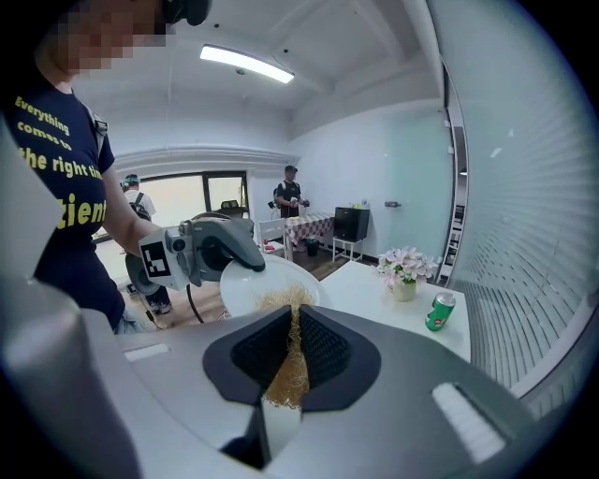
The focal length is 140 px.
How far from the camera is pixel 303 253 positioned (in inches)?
111.78

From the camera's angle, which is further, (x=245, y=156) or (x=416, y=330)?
(x=245, y=156)

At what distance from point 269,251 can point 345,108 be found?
109.39 inches

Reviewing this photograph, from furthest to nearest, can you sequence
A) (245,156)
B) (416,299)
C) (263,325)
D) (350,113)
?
1. (245,156)
2. (350,113)
3. (416,299)
4. (263,325)

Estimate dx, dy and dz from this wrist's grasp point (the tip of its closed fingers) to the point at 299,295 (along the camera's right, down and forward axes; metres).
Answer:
(0.007, -0.007, -0.002)

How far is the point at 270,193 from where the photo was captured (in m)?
3.212

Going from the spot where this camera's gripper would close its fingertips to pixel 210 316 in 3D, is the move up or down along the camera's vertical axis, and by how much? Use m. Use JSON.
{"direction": "down", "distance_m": 0.830}

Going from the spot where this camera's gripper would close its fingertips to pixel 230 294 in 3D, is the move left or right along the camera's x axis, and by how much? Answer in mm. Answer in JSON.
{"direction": "left", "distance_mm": 60}

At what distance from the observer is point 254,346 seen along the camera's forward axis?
6.5 cm

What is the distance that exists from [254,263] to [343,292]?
1.585 feet

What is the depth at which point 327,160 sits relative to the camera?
250.0 cm

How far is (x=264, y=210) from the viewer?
3.208 metres

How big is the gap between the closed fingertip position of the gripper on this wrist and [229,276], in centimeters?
8.0

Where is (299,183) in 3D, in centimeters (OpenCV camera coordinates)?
(1.9, -122.5, 317.4)

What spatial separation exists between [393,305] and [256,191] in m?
3.143

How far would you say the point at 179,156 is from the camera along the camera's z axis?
1.791 metres

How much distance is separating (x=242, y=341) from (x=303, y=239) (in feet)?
9.245

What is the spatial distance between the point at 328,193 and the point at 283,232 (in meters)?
1.318

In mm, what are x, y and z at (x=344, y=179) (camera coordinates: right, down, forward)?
(806, -1007, 2319)

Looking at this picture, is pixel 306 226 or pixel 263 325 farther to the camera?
pixel 306 226

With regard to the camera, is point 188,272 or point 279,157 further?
point 279,157

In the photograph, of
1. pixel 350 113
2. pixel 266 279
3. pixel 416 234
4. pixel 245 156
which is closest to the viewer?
pixel 266 279

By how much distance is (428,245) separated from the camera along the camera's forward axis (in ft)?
5.041

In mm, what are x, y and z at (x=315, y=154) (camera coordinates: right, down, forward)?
(346, -1682, 2662)

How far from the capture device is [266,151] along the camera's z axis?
2.529m

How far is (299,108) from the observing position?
8.828ft

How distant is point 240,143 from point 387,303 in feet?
10.773
